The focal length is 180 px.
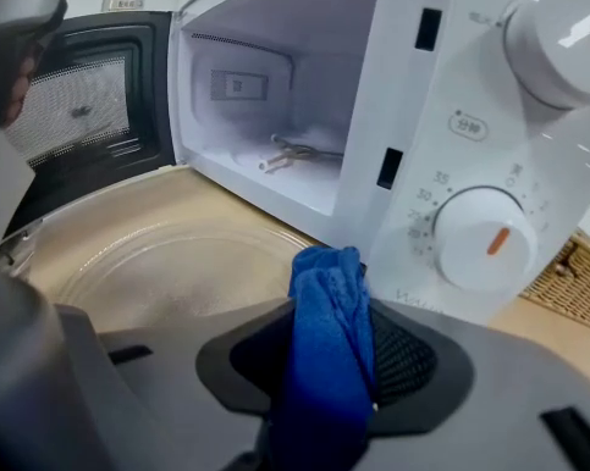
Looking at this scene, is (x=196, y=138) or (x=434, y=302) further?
(x=196, y=138)

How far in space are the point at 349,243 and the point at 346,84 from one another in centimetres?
34.2

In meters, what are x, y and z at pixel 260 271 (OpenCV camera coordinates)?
(-0.029, 0.031, 0.161)

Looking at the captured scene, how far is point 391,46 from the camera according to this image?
0.189 feet

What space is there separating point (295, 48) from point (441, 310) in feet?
1.52

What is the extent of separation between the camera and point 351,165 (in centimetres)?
11.0

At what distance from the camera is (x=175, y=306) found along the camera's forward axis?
14.3 cm

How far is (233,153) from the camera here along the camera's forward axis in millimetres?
266

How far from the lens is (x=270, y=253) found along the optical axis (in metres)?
0.18

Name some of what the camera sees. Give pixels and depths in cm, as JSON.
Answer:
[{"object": "plate", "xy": [167, 262], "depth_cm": 16.0}]

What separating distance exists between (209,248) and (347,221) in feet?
0.43

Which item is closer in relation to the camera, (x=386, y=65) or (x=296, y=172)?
(x=386, y=65)

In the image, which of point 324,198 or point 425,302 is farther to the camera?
point 324,198

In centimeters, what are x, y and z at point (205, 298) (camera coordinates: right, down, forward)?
(-7.0, 4.9, 14.1)

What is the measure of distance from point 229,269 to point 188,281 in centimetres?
3.5

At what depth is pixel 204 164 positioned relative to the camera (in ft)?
0.81

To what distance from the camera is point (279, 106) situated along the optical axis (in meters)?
0.38

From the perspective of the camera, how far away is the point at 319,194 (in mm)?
178
